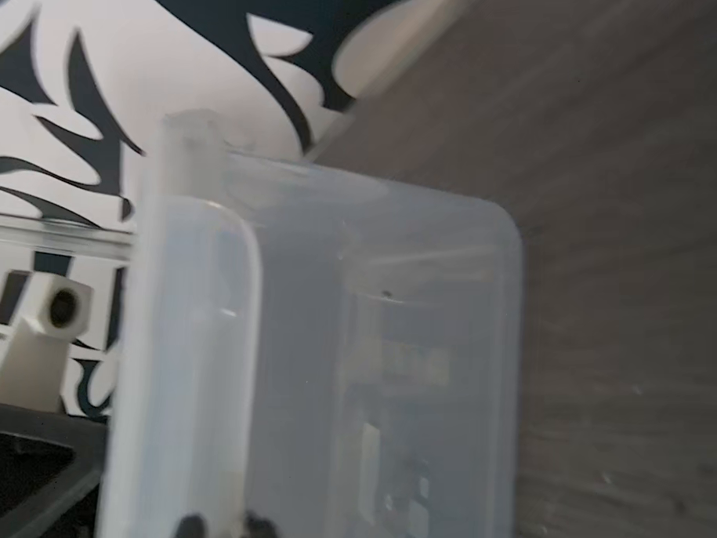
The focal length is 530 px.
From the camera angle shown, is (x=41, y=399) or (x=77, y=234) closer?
(x=41, y=399)

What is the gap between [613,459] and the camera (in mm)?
140

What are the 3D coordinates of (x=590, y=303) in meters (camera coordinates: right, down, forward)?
(0.056, 0.008, 0.150)

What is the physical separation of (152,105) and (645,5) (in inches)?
12.32

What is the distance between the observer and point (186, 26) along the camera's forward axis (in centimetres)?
28.3

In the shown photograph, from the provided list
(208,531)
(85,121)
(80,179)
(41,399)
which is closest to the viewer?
(208,531)

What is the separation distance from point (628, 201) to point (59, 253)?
691 millimetres

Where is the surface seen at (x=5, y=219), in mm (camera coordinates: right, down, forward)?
(-456, -58, 599)

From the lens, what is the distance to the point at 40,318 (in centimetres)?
26.0

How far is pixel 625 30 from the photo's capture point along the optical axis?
0.151 m

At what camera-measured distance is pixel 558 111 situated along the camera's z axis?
0.167 meters

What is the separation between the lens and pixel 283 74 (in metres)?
0.328

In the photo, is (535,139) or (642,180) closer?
(642,180)

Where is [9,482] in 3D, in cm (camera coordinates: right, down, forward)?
(-14.8, 8.5, 20.1)

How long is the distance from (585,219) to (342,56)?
0.201m

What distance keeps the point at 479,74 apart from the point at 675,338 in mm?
111

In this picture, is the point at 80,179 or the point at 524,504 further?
the point at 80,179

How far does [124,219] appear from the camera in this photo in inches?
24.12

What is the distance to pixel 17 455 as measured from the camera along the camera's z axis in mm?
205

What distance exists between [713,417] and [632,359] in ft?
0.062

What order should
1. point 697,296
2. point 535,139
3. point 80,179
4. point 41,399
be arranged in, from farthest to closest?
point 80,179 > point 41,399 > point 535,139 > point 697,296

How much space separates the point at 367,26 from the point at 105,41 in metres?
0.157

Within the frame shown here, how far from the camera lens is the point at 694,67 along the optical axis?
5.26 inches
